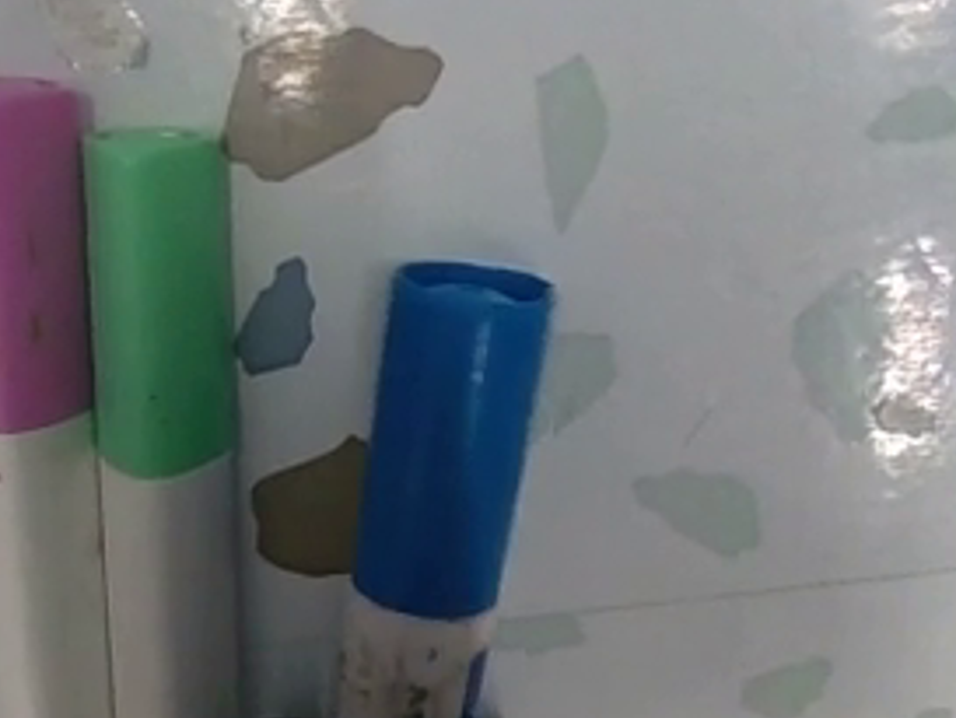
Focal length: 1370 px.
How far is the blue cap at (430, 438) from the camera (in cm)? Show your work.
Actual size: about 1.4 cm
Edge pixels: (371, 430), (523, 451)
Apparent size = sqrt((523 - 371)^2 + (451 - 430)^2) = 153 px
Depth = focal length * actual size / apparent size = 1370 * 1.4 / 153 = 12.5 cm
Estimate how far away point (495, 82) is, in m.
0.12
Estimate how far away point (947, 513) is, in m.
0.14
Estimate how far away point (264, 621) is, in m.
0.14
